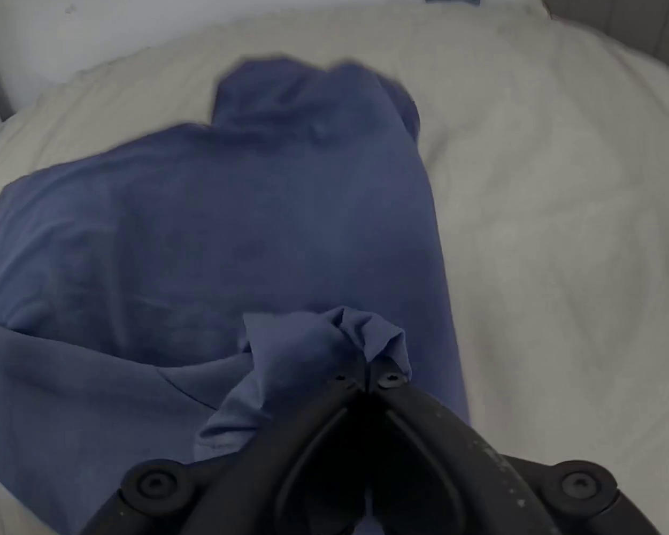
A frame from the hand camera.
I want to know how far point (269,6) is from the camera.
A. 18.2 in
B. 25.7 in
B.
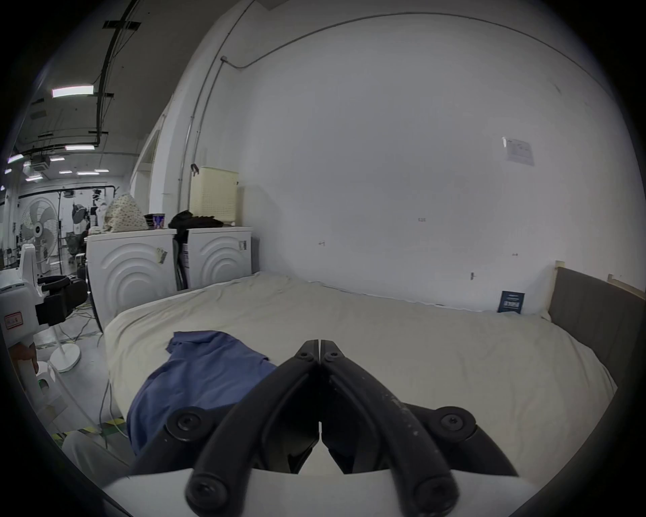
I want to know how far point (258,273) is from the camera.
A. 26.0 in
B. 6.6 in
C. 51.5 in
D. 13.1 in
C.
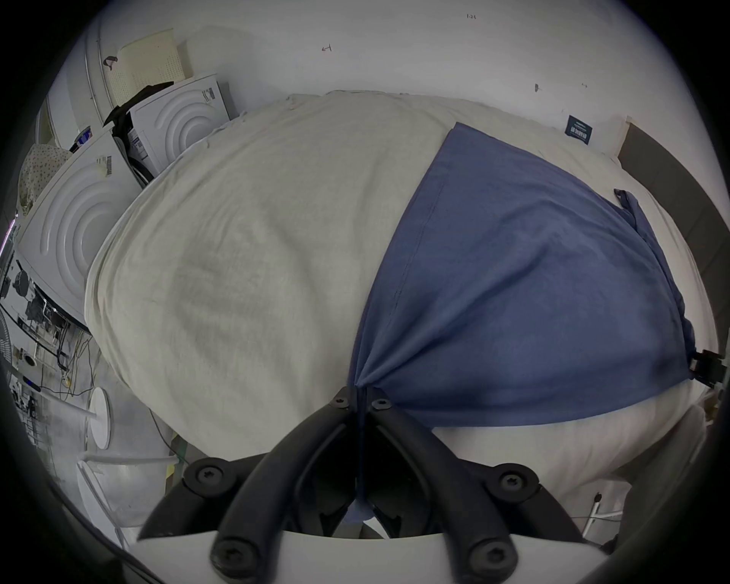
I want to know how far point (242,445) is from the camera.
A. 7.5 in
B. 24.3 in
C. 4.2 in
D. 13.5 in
C.
